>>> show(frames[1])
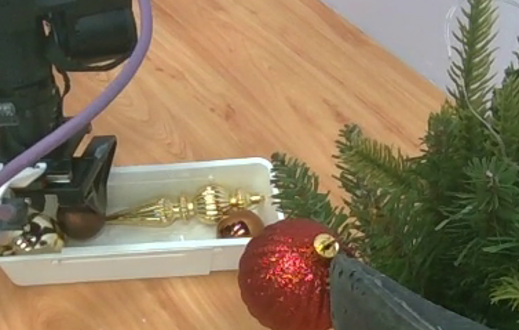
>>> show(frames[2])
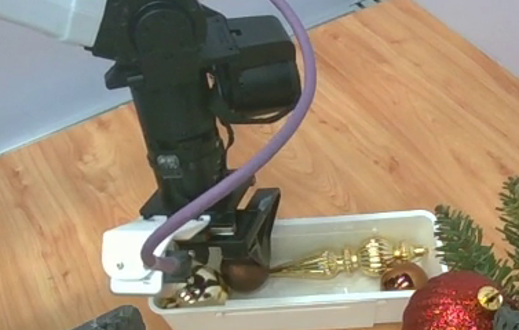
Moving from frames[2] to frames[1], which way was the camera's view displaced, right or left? right
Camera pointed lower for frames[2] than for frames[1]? no
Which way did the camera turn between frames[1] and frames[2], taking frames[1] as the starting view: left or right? left
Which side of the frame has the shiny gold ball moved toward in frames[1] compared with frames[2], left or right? left
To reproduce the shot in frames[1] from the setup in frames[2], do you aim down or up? down
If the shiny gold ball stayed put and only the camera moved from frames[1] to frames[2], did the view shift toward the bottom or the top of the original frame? the top
